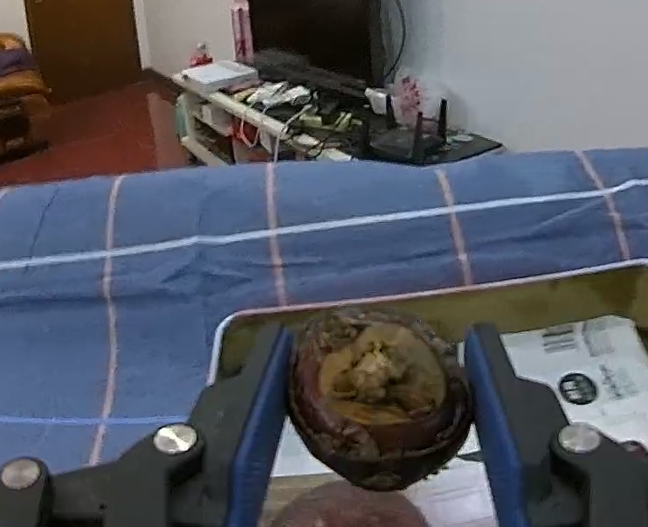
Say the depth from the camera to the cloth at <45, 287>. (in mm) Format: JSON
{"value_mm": 258}
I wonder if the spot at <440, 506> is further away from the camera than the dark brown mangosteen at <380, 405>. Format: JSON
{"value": true}
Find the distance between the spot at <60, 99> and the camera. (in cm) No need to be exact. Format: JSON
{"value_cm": 373}
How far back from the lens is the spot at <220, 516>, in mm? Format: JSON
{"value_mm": 70}
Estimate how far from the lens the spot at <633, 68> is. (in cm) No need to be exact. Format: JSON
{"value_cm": 92}
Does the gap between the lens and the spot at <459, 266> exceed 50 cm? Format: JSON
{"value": false}
